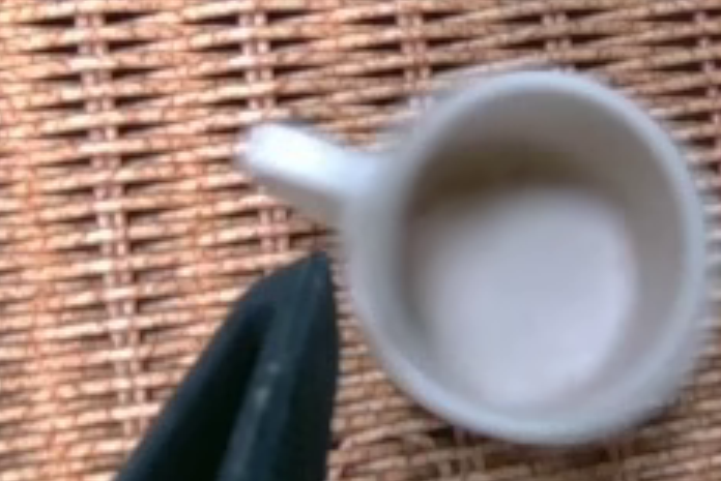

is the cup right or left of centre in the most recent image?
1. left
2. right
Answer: 2
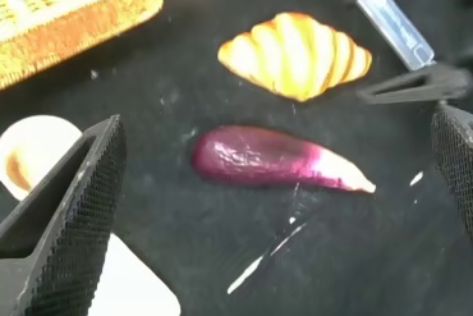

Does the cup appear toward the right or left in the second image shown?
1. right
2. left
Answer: 2
